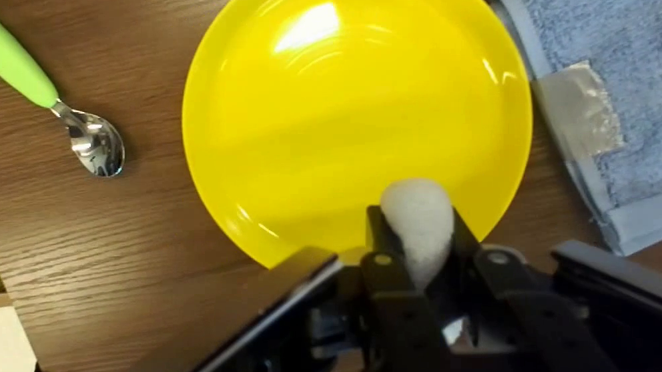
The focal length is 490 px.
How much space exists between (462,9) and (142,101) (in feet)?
0.600

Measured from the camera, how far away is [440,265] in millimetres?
140

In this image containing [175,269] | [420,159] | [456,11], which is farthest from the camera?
[175,269]

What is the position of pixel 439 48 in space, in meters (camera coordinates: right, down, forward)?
(0.058, -0.074, 0.261)

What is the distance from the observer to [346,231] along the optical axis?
28.9 cm

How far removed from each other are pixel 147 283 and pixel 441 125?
8.09 inches

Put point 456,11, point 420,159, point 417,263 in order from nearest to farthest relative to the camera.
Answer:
1. point 417,263
2. point 456,11
3. point 420,159

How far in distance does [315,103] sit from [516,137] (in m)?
0.111

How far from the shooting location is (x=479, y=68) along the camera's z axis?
0.261 meters

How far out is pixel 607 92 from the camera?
24.7 cm

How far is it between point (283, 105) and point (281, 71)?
0.74 inches

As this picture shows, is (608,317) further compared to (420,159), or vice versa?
(420,159)

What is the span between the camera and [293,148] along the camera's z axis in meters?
0.281

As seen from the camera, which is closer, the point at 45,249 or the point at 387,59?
the point at 387,59

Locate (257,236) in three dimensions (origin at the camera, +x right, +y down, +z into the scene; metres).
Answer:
(-0.042, 0.029, 0.284)

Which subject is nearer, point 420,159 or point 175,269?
point 420,159

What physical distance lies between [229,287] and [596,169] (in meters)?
0.221

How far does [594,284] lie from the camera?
0.380 feet

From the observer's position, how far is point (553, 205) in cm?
27.9

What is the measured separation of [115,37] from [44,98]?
5.1 centimetres

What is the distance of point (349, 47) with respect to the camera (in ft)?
0.872

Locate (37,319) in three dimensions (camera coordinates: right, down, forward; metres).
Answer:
(-0.195, 0.089, 0.327)

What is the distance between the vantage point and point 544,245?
11.23 inches
